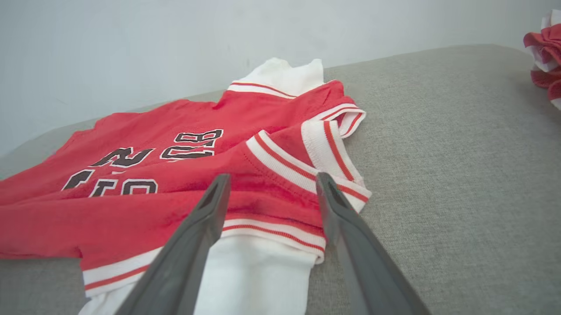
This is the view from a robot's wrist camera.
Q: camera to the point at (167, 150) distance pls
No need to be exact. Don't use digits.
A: Ten inches
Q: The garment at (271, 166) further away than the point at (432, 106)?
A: Nope
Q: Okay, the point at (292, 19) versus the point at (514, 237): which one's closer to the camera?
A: The point at (514, 237)
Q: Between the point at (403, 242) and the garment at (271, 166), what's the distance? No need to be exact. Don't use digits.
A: Four inches
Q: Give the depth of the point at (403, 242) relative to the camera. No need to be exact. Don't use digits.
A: Five inches
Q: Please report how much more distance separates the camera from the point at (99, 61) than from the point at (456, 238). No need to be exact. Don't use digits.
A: Sixteen inches
